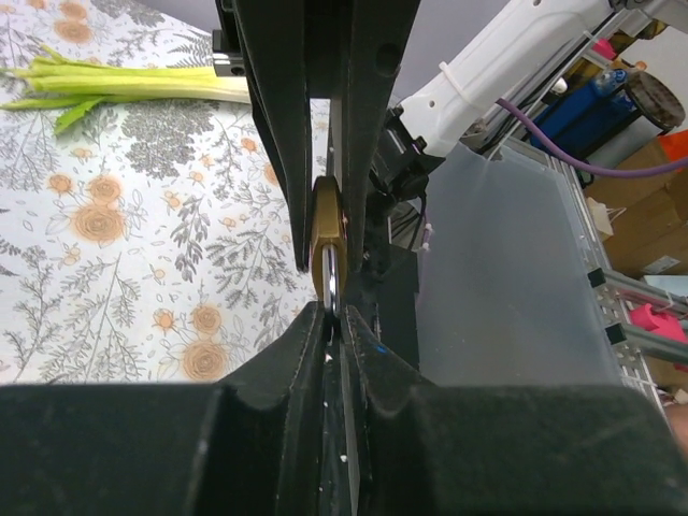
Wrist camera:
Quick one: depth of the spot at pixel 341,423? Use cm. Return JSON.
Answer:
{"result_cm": 41.9}
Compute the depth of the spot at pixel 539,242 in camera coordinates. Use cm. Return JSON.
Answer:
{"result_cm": 73.5}
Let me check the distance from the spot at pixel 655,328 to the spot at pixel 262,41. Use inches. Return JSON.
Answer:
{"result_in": 34.4}
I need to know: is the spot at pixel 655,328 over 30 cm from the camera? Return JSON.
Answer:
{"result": true}
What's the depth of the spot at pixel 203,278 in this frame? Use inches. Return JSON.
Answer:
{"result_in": 16.9}
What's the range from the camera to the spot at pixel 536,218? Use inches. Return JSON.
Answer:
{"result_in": 30.4}
